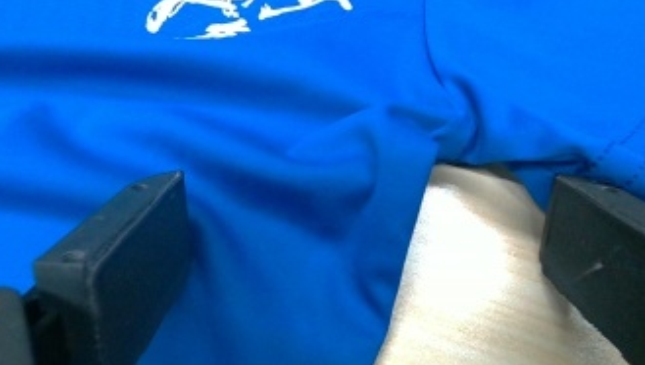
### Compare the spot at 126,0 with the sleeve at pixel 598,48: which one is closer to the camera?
The sleeve at pixel 598,48, I think.

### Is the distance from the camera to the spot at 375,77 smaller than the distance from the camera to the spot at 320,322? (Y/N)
N

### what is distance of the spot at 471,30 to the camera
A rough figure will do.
About 0.11 m from the camera.

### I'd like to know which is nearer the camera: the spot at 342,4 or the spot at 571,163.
The spot at 571,163 is closer.

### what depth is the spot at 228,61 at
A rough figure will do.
0.10 m, roughly.

